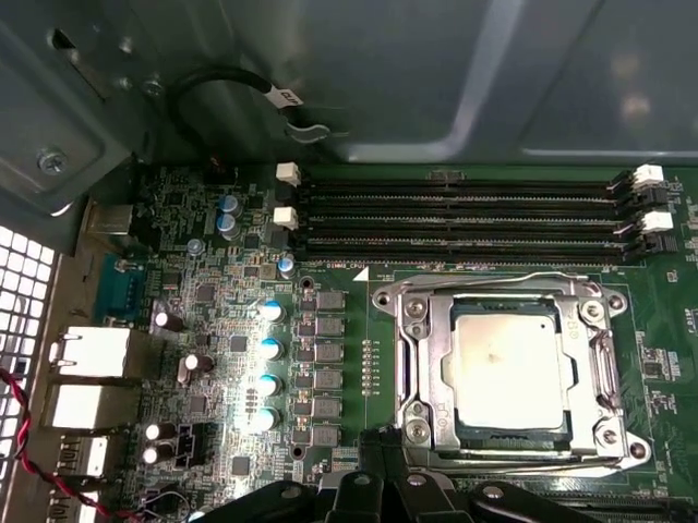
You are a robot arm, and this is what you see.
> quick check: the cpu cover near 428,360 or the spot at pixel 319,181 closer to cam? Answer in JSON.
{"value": "cpu cover near 428,360"}
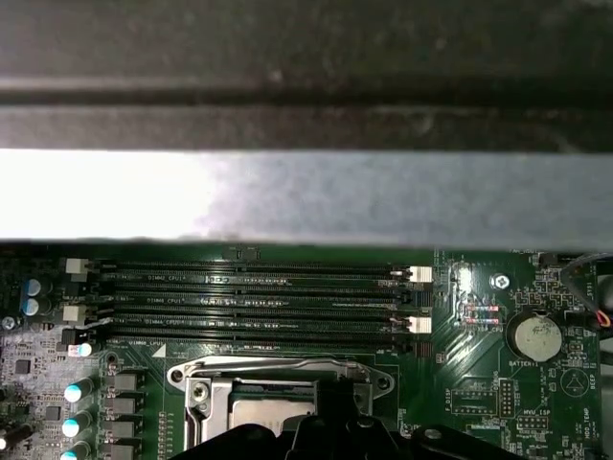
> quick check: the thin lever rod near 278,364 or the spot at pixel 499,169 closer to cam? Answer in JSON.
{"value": "spot at pixel 499,169"}
